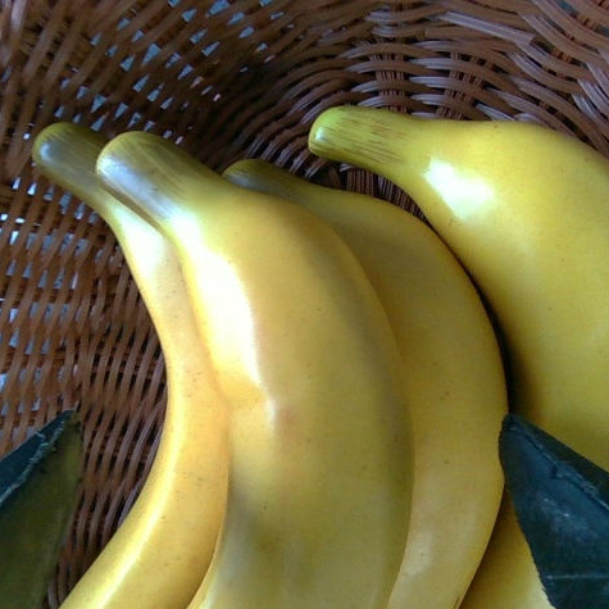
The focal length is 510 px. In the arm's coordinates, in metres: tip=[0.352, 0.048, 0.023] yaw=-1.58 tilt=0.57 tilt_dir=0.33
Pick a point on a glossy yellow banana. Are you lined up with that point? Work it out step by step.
Glossy yellow banana: pixel (551, 230)
Going straight down, the gripper lands at: (288, 427)
Error right in the image: about 0.053 m
Error up in the image: about 0.041 m
Image right, in the arm's axes = (cos(yaw), sin(yaw)) = (cos(-1.58), sin(-1.58)) = (-0.009, -1.000)
Image up, in the arm's axes = (-sin(yaw), cos(yaw)) = (1.000, -0.009)
Move = error right * image right + error up * image up = 0.053 * (-0.009, -1.000) + 0.041 * (1.000, -0.009) = (0.041, -0.053) m
Goal = tip + move = (0.352, 0.048) + (0.041, -0.053) = (0.393, -0.005) m
Length of the move = sqrt(0.041^2 + (-0.053)^2) = 0.067 m
Lined up (within 0.02 m)? 0.067 >= 0.02, so no
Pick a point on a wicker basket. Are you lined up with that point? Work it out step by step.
Wicker basket: pixel (10, 319)
Going straight down, the gripper lands at: (288, 427)
Error right in the image: about -0.092 m
Error up in the image: about 0.019 m
Image right, in the arm's axes = (cos(yaw), sin(yaw)) = (cos(-1.58), sin(-1.58)) = (-0.009, -1.000)
Image up, in the arm's axes = (-sin(yaw), cos(yaw)) = (1.000, -0.009)
Move = error right * image right + error up * image up = -0.092 * (-0.009, -1.000) + 0.019 * (1.000, -0.009) = (0.020, 0.092) m
Goal = tip + move = (0.352, 0.048) + (0.020, 0.092) = (0.372, 0.140) m
Length of the move = sqrt(0.020^2 + 0.092^2) = 0.094 m
Lined up (within 0.02 m)? 0.094 >= 0.02, so no
